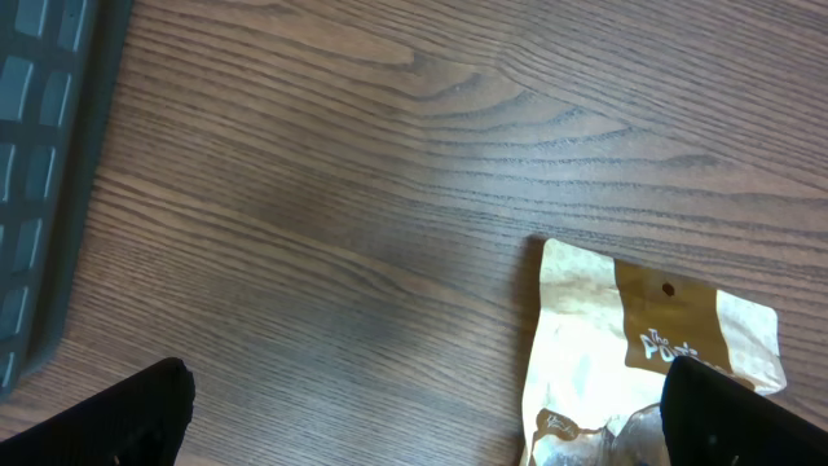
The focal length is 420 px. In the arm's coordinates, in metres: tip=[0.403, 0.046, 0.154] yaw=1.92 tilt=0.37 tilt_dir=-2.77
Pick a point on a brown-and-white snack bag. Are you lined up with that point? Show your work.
Brown-and-white snack bag: pixel (630, 316)
Going straight down, the gripper lands at: (417, 265)
Offset right in the image: about 0.118 m
Offset up in the image: about -0.023 m
Image right, in the arm's axes = (cos(yaw), sin(yaw)) = (cos(1.92), sin(1.92)) = (-0.342, 0.940)
Image up, in the arm's axes = (-sin(yaw), cos(yaw)) = (-0.940, -0.342)
Move = offset right * image right + offset up * image up = 0.118 * (-0.342, 0.940) + (-0.023) * (-0.940, -0.342) = (-0.019, 0.119) m
Target = tip + move = (0.403, 0.046) + (-0.019, 0.119) = (0.384, 0.165) m
Length of the move = sqrt((-0.019)^2 + 0.119^2) = 0.121 m
Lined up (within 0.02 m)? 0.121 >= 0.02, so no
